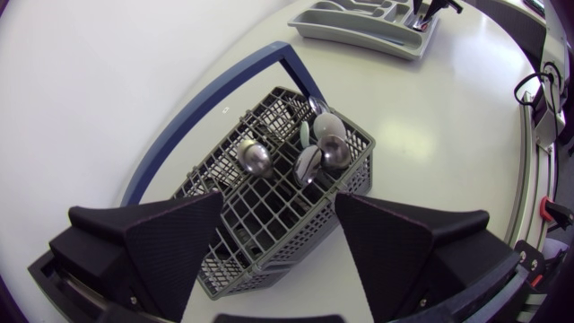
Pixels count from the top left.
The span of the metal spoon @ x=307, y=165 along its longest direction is 3.4 centimetres.
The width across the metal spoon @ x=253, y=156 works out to 3.1 centimetres.
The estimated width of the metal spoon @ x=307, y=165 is 1.9 centimetres.
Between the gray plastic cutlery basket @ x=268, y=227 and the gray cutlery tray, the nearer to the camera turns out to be the gray plastic cutlery basket.
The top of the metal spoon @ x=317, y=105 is 15.0 centimetres above the tabletop.
